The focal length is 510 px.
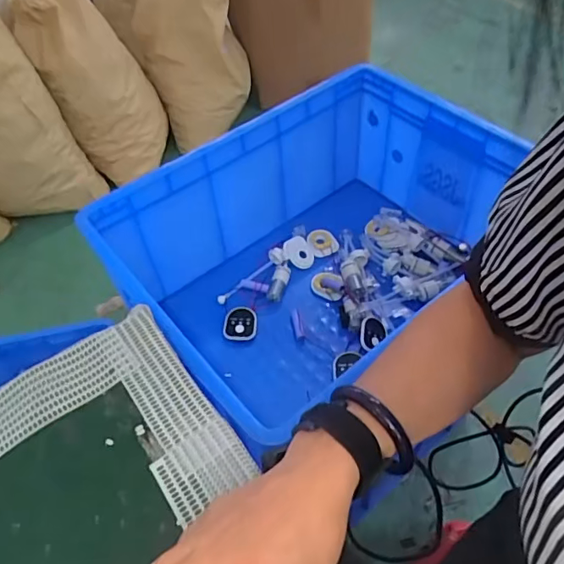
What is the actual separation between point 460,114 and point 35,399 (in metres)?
0.627

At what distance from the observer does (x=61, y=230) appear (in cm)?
160.2

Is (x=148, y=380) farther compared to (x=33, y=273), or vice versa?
(x=33, y=273)

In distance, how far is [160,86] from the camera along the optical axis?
174.1cm

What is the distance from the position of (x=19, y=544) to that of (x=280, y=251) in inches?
22.73

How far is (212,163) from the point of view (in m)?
0.724

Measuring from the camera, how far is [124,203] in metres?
0.671

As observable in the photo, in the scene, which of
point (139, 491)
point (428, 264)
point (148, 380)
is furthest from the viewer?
point (428, 264)

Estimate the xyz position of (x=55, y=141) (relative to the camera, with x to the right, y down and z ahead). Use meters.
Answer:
(-0.655, -0.407, 1.480)

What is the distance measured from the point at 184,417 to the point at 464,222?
57.2cm

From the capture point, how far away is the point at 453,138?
0.741m

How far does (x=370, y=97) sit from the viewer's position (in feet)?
2.706

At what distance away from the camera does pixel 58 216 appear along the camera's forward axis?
5.401 ft

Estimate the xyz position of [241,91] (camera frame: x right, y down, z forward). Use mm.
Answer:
(-127, -603, 1624)

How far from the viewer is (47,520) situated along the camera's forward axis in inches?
14.40

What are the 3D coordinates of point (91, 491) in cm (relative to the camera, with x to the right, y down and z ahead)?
(-14.0, 15.5, 37.8)

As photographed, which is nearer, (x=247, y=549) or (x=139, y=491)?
(x=247, y=549)

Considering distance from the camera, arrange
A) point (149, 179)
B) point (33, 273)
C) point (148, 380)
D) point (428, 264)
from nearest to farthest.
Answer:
point (148, 380) → point (149, 179) → point (428, 264) → point (33, 273)

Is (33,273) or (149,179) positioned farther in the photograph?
(33,273)

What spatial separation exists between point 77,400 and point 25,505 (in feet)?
0.280

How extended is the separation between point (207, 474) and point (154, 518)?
0.150 feet

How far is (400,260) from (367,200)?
0.200 m

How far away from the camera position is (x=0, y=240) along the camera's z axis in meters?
1.576
